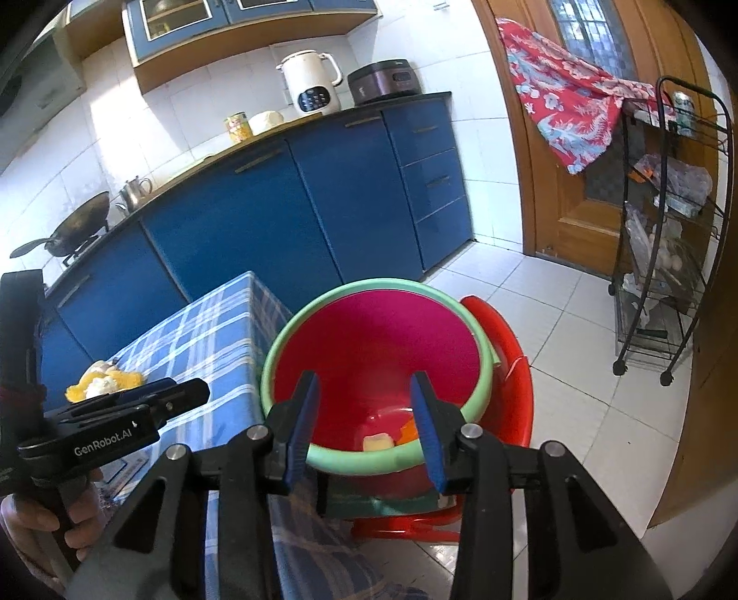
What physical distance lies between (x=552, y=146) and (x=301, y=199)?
0.857 metres

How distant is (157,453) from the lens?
21.6cm

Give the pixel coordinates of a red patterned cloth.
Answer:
(568,102)

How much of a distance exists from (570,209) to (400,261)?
30.07 inches

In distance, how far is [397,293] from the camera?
14.65 inches

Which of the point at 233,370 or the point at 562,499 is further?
the point at 233,370

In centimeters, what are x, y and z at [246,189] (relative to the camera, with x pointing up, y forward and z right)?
(32.2, 69.3, -33.8)

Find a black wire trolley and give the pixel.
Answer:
(664,240)

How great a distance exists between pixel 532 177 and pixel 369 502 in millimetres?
1213

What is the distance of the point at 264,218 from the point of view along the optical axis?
756mm

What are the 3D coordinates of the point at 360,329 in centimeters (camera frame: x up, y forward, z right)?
(-3.5, 40.6, -1.0)

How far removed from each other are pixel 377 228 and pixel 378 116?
1.398 feet

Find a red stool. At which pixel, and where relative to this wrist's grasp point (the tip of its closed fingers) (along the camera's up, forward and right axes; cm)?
[508, 369], offset (-3.2, 14.2, 14.9)

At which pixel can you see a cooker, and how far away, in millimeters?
[385, 83], 945 millimeters

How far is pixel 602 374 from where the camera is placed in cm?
63.0

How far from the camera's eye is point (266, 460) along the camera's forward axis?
67 mm

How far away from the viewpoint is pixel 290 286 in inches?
34.82

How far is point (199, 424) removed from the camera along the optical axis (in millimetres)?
238

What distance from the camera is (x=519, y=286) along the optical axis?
105.2cm

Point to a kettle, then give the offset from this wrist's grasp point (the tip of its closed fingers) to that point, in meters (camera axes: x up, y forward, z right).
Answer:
(312,83), offset (0.822, 0.636, -0.197)

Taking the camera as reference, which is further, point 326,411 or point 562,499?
point 326,411

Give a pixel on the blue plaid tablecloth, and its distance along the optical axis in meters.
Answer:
(203, 342), 0.363 meters

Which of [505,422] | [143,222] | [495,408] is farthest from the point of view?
[143,222]
